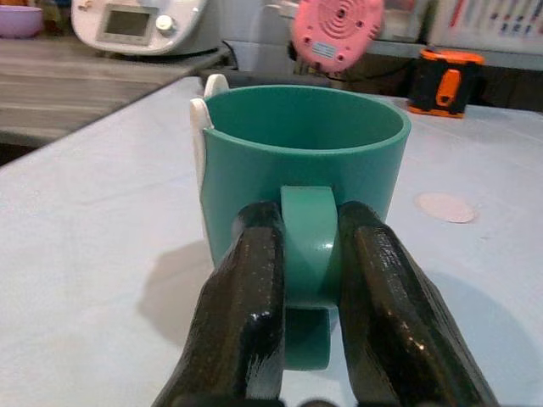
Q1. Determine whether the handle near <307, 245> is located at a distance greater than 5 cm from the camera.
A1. yes

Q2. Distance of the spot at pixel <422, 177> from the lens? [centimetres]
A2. 33.1 cm

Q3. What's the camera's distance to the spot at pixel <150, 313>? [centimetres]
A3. 17.4 cm

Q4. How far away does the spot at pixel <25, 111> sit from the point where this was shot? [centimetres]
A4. 41.4 cm

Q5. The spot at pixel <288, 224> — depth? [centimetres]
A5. 8.6 cm

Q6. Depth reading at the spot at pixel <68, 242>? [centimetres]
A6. 21.6 cm

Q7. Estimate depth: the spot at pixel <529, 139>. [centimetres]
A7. 44.8 cm

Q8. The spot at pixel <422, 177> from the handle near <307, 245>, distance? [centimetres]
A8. 28.7 cm

